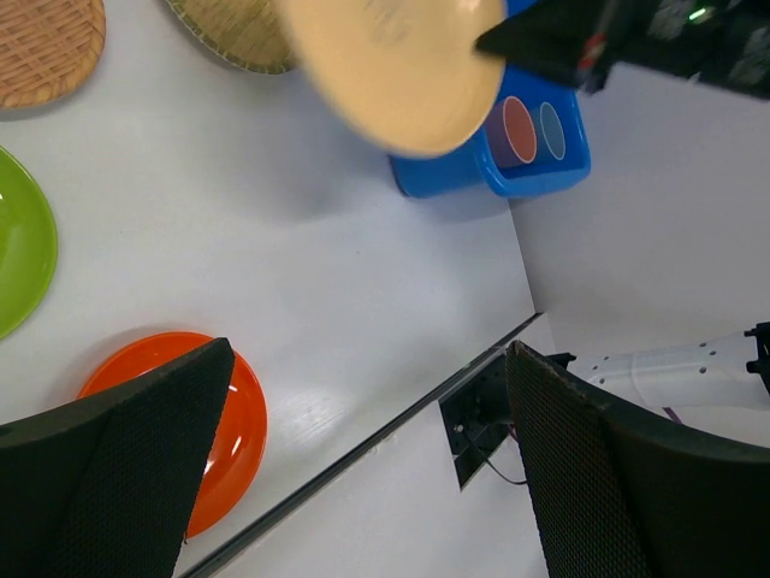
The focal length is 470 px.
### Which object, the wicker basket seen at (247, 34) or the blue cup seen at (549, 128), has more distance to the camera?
the blue cup

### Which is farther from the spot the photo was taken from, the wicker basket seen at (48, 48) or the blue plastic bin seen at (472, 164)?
the blue plastic bin

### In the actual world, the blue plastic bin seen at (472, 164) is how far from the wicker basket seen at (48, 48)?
37.9 centimetres

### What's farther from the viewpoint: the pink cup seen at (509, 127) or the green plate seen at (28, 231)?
the pink cup

